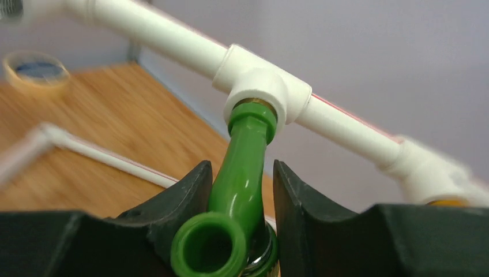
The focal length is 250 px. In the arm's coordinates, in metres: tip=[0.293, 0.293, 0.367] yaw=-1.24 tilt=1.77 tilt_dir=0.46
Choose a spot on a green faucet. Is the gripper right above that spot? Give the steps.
Green faucet: at (225, 240)
Where the gripper would land: (232, 167)
Gap right in the image ≈ -0.014 m
Gap up in the image ≈ -0.065 m
Image right, in the arm's axes = (cos(yaw), sin(yaw)) = (cos(-1.24), sin(-1.24)) = (0.325, -0.946)
Image up, in the arm's axes = (-sin(yaw), cos(yaw)) = (0.946, 0.325)
Move = gap right × image right + gap up × image up = -0.014 × (0.325, -0.946) + (-0.065) × (0.946, 0.325) = (-0.066, -0.008) m
Target = tip + move = (0.293, 0.293) + (-0.066, -0.008) = (0.227, 0.285) m
Distance to move = √((-0.066)² + (-0.008)²) = 0.066 m
Lined up (within 0.02 m)? 0.066 ≥ 0.02, so no
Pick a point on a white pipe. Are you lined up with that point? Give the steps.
White pipe: at (333, 123)
Where the gripper would land: (232, 167)
Gap right in the image ≈ 0.059 m
Gap up in the image ≈ 0.042 m
Image right, in the arm's axes = (cos(yaw), sin(yaw)) = (cos(-1.24), sin(-1.24)) = (0.325, -0.946)
Image up, in the arm's axes = (-sin(yaw), cos(yaw)) = (0.946, 0.325)
Move = gap right × image right + gap up × image up = 0.059 × (0.325, -0.946) + 0.042 × (0.946, 0.325) = (0.059, -0.042) m
Target = tip + move = (0.293, 0.293) + (0.059, -0.042) = (0.352, 0.251) m
Distance to move = √(0.059² + (-0.042)²) = 0.072 m
Lined up (within 0.02 m)? 0.072 ≥ 0.02, so no
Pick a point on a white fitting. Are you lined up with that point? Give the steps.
White fitting: at (259, 83)
Where the gripper would land: (232, 167)
Gap right in the image ≈ -0.010 m, ignoring height (the point only appears right of the landing spot because of the viewpoint)
Gap up in the image ≈ 0.024 m
Image right, in the arm's axes = (cos(yaw), sin(yaw)) = (cos(-1.24), sin(-1.24)) = (0.325, -0.946)
Image up, in the arm's axes = (-sin(yaw), cos(yaw)) = (0.946, 0.325)
Move = gap right × image right + gap up × image up = -0.010 × (0.325, -0.946) + 0.024 × (0.946, 0.325) = (0.019, 0.017) m
Target = tip + move = (0.293, 0.293) + (0.019, 0.017) = (0.312, 0.310) m
Distance to move = √(0.019² + 0.017²) = 0.025 m
Lined up (within 0.02 m)? 0.025 ≥ 0.02, so no
